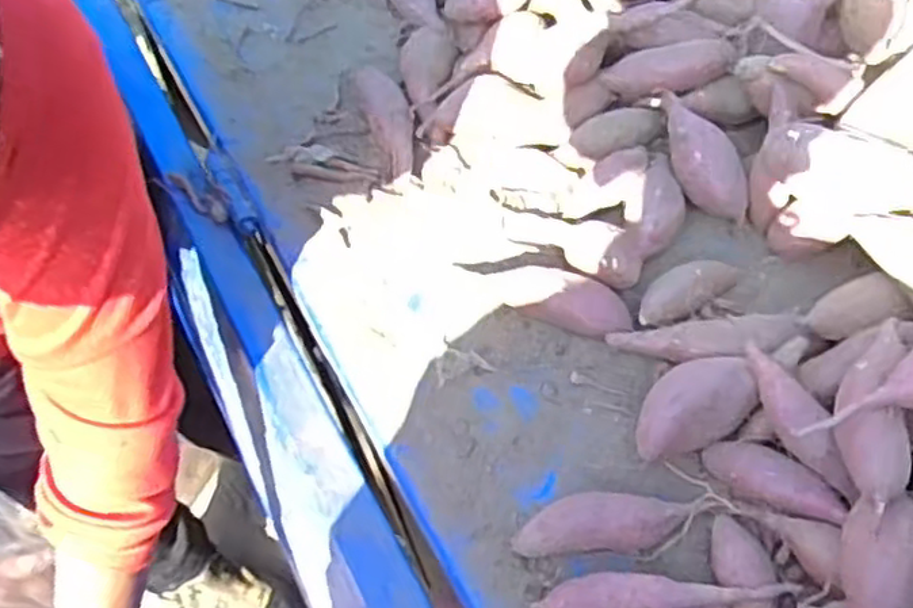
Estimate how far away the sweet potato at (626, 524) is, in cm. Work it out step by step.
Opposite edges: (511, 546), (716, 504)
Actual size ~ 14.2 cm
Size in pixels = sqrt((716 - 511)**2 + (546 - 504)**2) = 209 px
Focal length ~ 840 px
Distance = focal length * actual size / size in pixels = 840 * 14.2 / 209 = 57.1 cm
